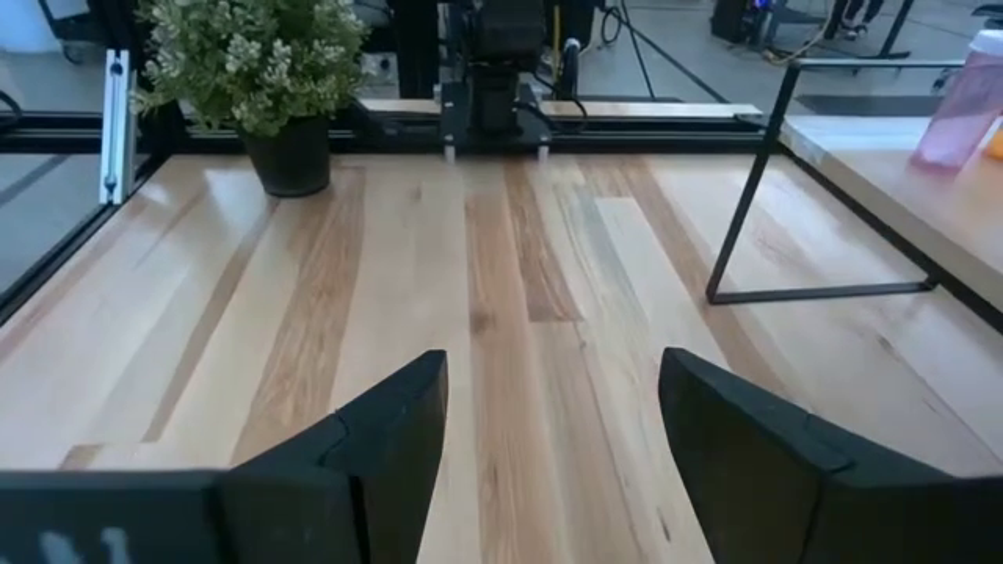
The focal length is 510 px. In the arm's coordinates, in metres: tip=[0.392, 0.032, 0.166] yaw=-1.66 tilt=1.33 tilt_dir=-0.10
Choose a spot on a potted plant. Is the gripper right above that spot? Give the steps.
Potted plant: pixel (253, 57)
Where the gripper would land: below the image
Offset right in the image ≈ -0.196 m
Offset up in the image ≈ 0.317 m
Image right, in the arm's axes = (cos(yaw), sin(yaw)) = (cos(-1.66), sin(-1.66)) = (-0.089, -0.996)
Image up, in the arm's axes = (-sin(yaw), cos(yaw)) = (0.996, -0.089)
Move = offset right * image right + offset up * image up = -0.196 * (-0.089, -0.996) + 0.317 * (0.996, -0.089) = (0.333, 0.167) m
Goal = tip + move = (0.392, 0.032) + (0.333, 0.167) = (0.725, 0.199) m
Distance to move = sqrt(0.333^2 + 0.167^2) = 0.373 m
Lined up (within 0.02 m)? 0.373 >= 0.02, so no
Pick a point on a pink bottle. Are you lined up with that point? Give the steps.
Pink bottle: pixel (969, 108)
Where the gripper would land: below the image
Offset right in the image ≈ 0.215 m
Offset up in the image ≈ 0.171 m
Image right, in the arm's axes = (cos(yaw), sin(yaw)) = (cos(-1.66), sin(-1.66)) = (-0.089, -0.996)
Image up, in the arm's axes = (-sin(yaw), cos(yaw)) = (0.996, -0.089)
Move = offset right * image right + offset up * image up = 0.215 * (-0.089, -0.996) + 0.171 * (0.996, -0.089) = (0.151, -0.229) m
Goal = tip + move = (0.392, 0.032) + (0.151, -0.229) = (0.543, -0.197) m
Distance to move = sqrt(0.151^2 + (-0.229)^2) = 0.274 m
Lined up (within 0.02 m)? 0.274 >= 0.02, so no
